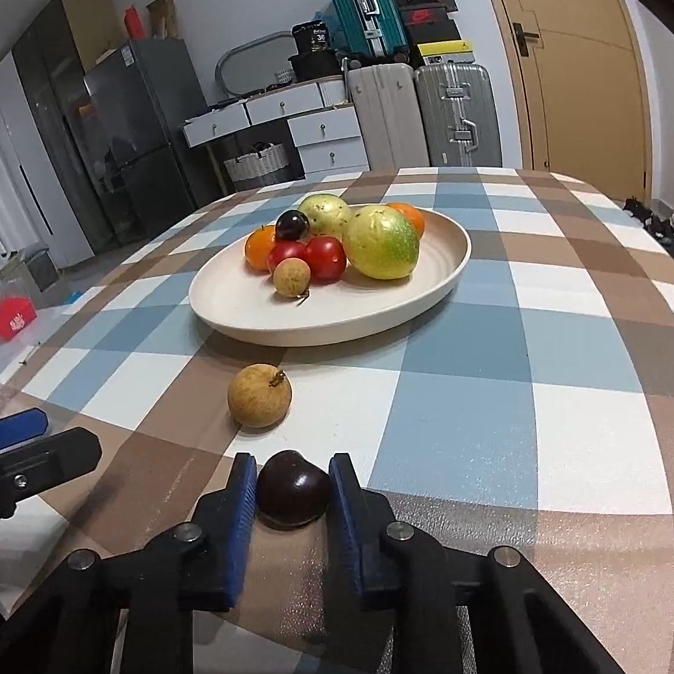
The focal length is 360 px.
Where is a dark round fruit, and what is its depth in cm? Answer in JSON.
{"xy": [292, 488], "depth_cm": 11.6}
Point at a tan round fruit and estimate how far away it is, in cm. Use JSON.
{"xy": [259, 395], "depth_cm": 14.9}
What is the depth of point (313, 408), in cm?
16.6
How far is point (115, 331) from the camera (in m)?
0.299
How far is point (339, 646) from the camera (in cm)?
8.7
